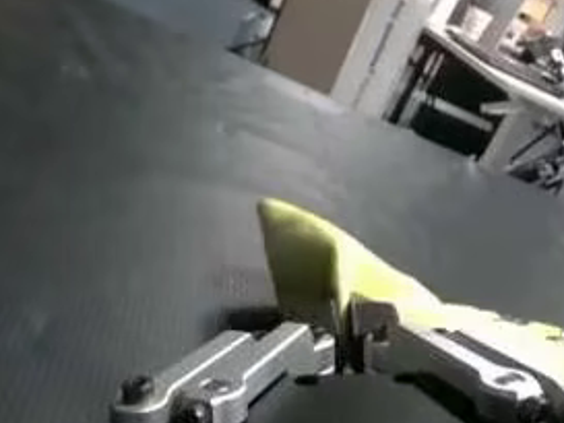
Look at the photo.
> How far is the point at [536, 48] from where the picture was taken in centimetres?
approx. 312.7 cm
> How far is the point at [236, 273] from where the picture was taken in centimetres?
approx. 28.8 cm
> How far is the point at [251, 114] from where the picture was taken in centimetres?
approx. 47.5 cm
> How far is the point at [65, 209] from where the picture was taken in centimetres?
approx. 27.5 cm
